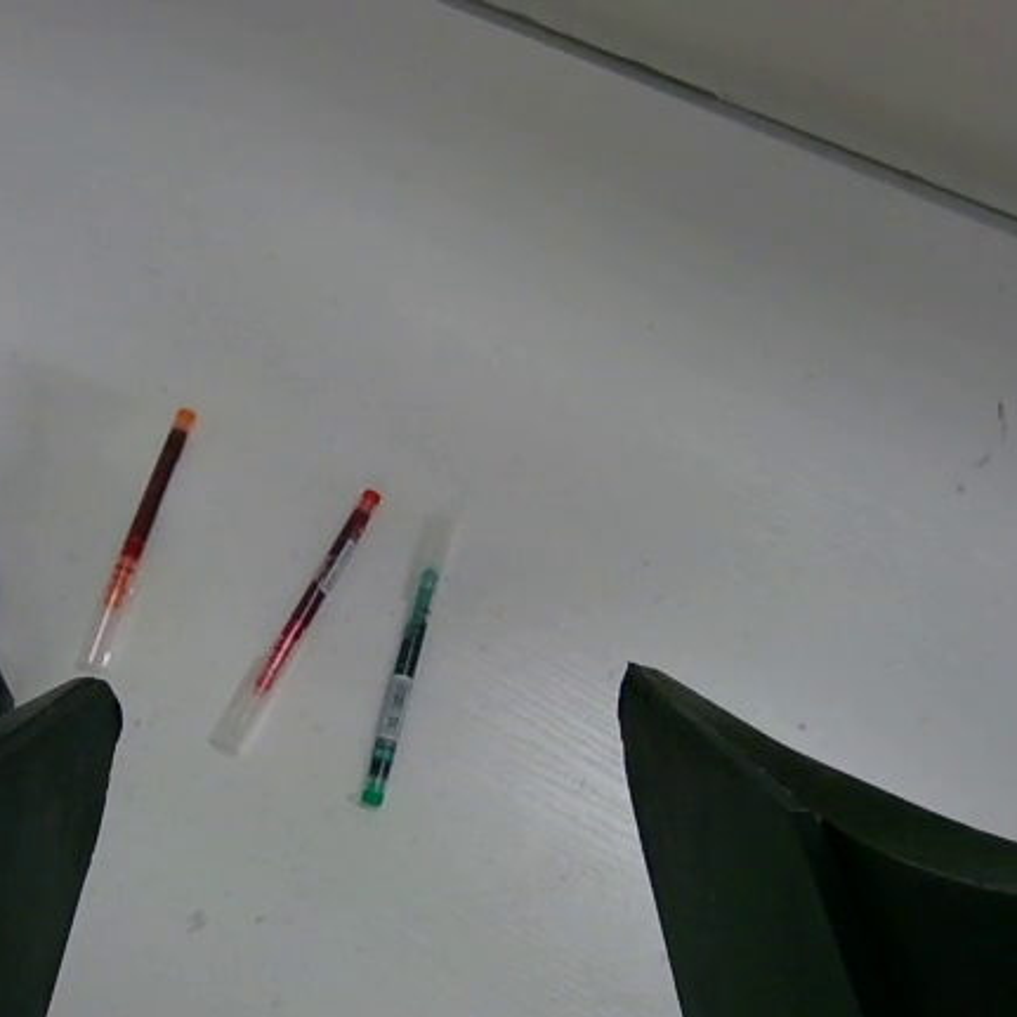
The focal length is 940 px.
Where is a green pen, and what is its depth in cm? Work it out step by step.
Location: (432, 555)
Edge pixels: (365, 806), (443, 517)
Size in pixels = sqrt((443 - 365)**2 + (806 - 517)**2) = 299 px
Real size ~ 14.4 cm
Distance = focal length * real size / size in pixels = 940 * 14.4 / 299 = 45.3 cm
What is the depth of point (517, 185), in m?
0.54
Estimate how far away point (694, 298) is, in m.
0.51
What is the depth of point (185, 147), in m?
0.56
